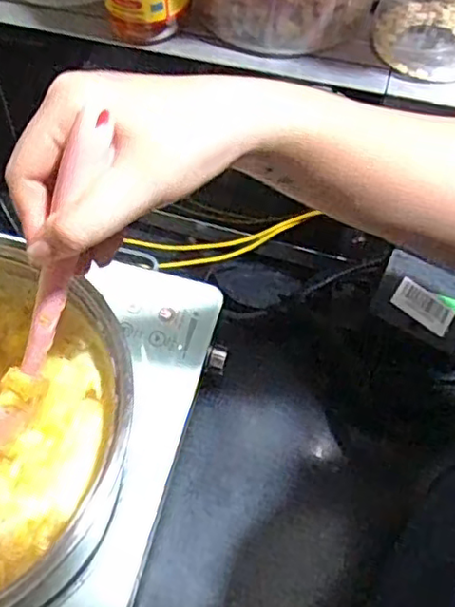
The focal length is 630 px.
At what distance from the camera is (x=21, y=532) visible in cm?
37.2

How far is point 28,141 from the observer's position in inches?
10.27

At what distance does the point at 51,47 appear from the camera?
52.3cm

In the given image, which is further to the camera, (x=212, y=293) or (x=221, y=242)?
(x=221, y=242)

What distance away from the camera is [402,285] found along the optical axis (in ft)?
1.80

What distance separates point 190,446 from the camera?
57.6 cm

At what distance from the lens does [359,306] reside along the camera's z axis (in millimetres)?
592

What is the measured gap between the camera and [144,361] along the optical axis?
549 millimetres

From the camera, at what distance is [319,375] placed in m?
0.60

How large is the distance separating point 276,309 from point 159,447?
177 millimetres

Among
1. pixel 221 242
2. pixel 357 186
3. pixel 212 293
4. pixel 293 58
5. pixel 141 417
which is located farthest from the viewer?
pixel 221 242

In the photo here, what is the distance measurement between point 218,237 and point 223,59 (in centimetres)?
21.0

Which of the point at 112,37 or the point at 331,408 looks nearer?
the point at 112,37

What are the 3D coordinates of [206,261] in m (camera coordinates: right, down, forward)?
(-0.023, -0.045, 0.664)

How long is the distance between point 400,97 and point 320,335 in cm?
22.9

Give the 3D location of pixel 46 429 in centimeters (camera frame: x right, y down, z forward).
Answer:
(-11.7, 8.1, 40.4)

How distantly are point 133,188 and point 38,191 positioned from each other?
4.6 cm

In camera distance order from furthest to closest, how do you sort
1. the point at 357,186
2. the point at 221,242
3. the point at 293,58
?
the point at 221,242
the point at 293,58
the point at 357,186

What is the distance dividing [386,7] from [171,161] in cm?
33.4

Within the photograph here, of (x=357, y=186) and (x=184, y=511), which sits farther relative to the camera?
(x=184, y=511)

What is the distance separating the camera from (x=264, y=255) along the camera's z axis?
67.6 centimetres

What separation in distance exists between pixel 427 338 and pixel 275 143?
0.31 metres

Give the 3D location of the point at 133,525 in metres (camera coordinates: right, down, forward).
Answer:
(-0.074, 0.172, 0.503)
